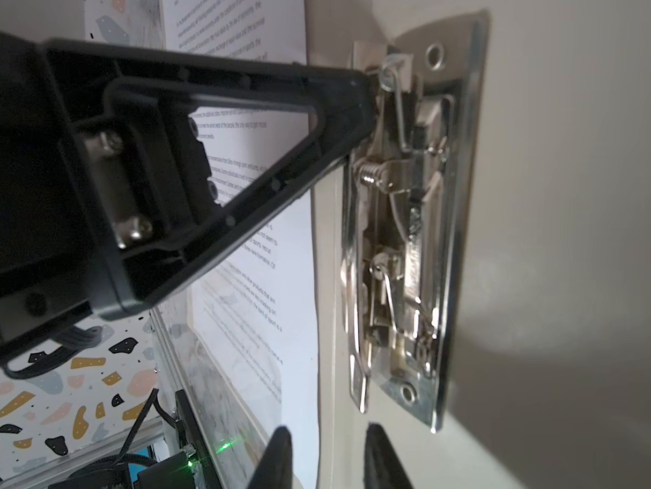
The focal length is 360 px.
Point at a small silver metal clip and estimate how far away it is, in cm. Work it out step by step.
Location: (408, 170)
Edges: (380, 387), (422, 26)
Size in the image = √((422 − 380)² + (387 − 26)²) = 363 px
True size ≈ 9.8 cm
Distance from the camera = focal length × true size ÷ size in the image = 360 × 9.8 ÷ 363 = 9.7 cm
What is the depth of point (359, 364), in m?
0.12
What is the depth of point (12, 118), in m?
0.08
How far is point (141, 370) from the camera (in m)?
0.68
